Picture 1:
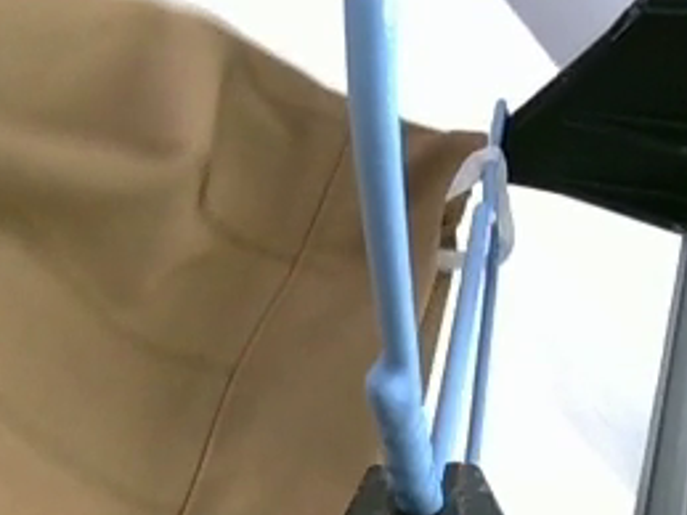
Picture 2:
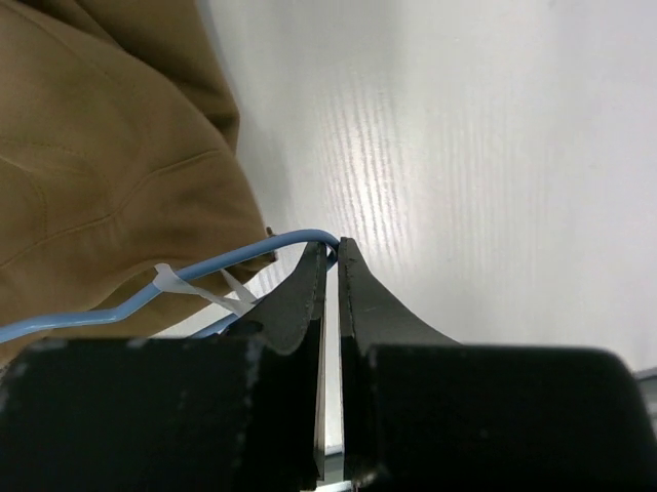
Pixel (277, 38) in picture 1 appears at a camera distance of 42.5 cm.
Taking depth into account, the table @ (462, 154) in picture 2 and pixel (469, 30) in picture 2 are 7.2 cm apart.
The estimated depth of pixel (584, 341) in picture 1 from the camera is 49.3 cm.
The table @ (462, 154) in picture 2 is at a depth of 24.7 cm.
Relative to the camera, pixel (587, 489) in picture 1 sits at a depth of 42.7 cm.
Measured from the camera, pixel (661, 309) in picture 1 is 58.5 cm away.
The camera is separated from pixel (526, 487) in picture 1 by 39.6 cm.
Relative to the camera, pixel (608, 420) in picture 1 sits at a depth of 47.1 cm.
